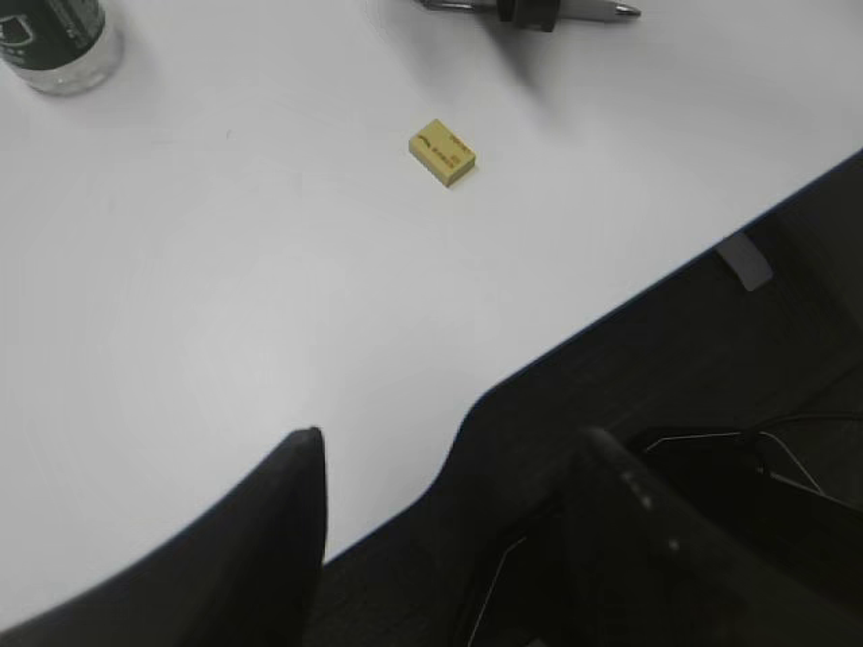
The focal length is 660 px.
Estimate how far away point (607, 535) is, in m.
0.10
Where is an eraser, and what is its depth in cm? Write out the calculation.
Position in the image: (436, 147)
Edges: (426, 167), (456, 138)
Size in pixels = sqrt((456 - 426)^2 + (167 - 138)^2) = 42 px
Actual size: about 2.2 cm
Depth = focal length * actual size / size in pixels = 660 * 2.2 / 42 = 34.6 cm
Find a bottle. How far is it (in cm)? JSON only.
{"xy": [61, 46], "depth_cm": 33.4}
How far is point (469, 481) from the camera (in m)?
0.97
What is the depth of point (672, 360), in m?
1.04
